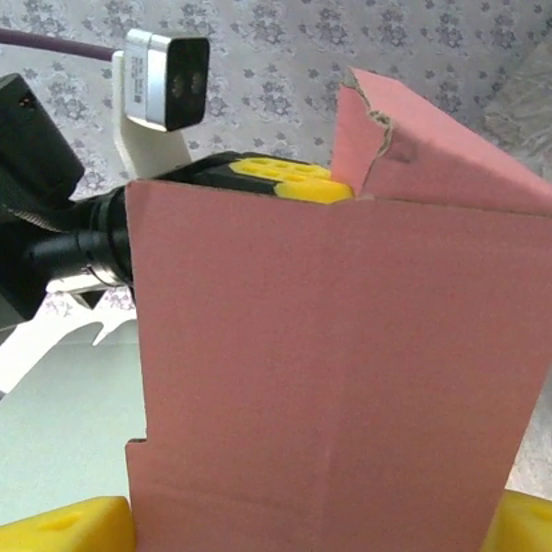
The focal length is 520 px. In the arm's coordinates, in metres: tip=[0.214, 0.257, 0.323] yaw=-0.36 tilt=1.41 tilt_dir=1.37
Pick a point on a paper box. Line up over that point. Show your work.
Paper box: at (347, 356)
Where the gripper would land: (303, 517)
Offset right in the picture ≈ 0.029 m
Offset up in the picture ≈ 0.006 m
Picture right, in the arm's axes = (cos(yaw), sin(yaw)) = (cos(-0.36), sin(-0.36)) = (0.936, -0.352)
Picture up, in the arm's axes = (-sin(yaw), cos(yaw)) = (0.352, 0.936)
Move = offset right · picture right + offset up · picture up = 0.029 · (0.936, -0.352) + 0.006 · (0.352, 0.936) = (0.029, -0.005) m
Target = tip + move = (0.214, 0.257) + (0.029, -0.005) = (0.243, 0.252) m
Distance to move = √(0.029² + (-0.005)²) = 0.029 m
Already lined up (within 0.02 m)? 0.029 ≥ 0.02, so no
